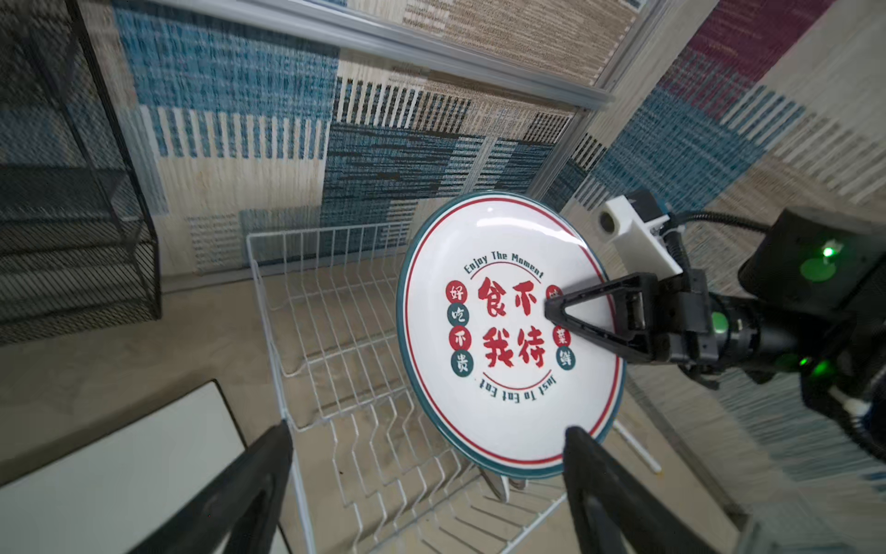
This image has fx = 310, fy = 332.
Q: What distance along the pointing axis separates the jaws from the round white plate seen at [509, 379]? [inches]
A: 4.6 inches.
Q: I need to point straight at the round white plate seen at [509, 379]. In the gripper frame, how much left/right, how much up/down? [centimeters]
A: 6.7 centimeters to the right; 9.2 centimeters down.
